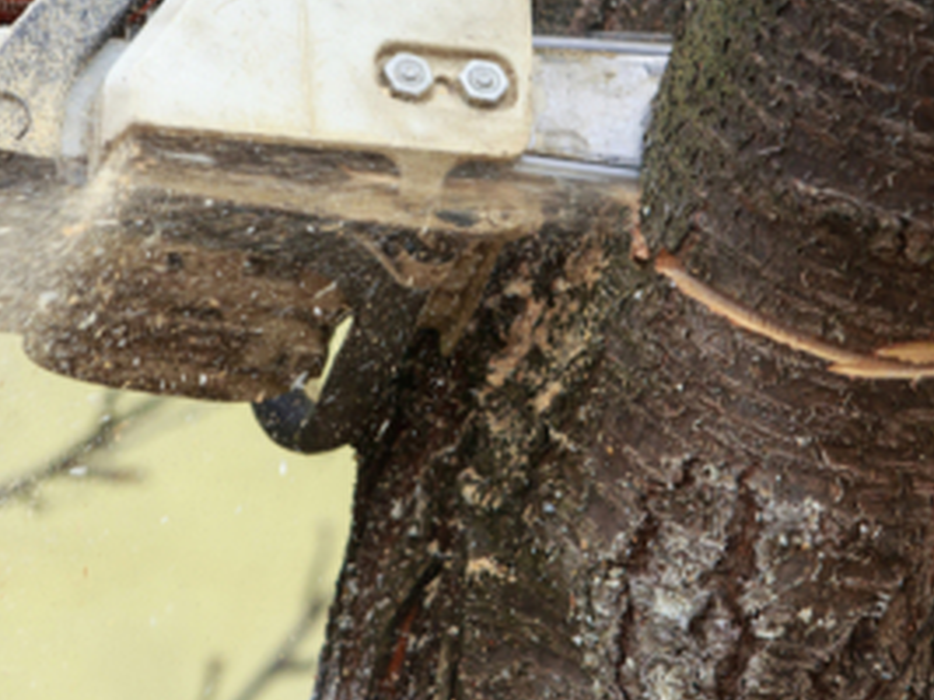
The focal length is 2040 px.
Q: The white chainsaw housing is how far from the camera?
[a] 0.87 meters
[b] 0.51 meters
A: [a] 0.87 meters
